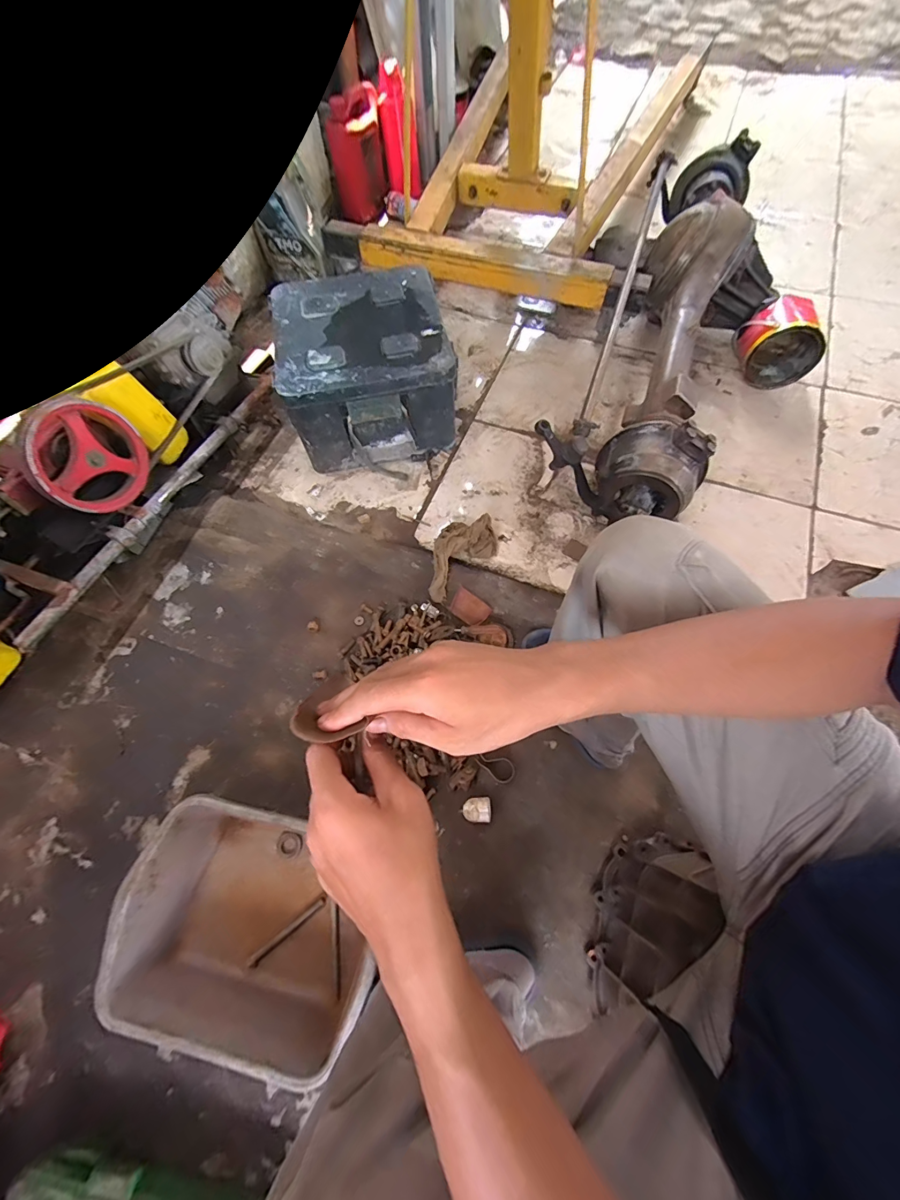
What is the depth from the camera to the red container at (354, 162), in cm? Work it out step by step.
Opposite edges: (347, 89), (364, 225)
Physical size across the line of sight ≈ 44.5 cm
Size in pixels = √((364 - 347)² + (225 - 89)²) = 137 px
Focal length ≈ 410 px
Distance = focal length × physical size / size in pixels = 410 × 44.5 / 137 = 133.2 cm
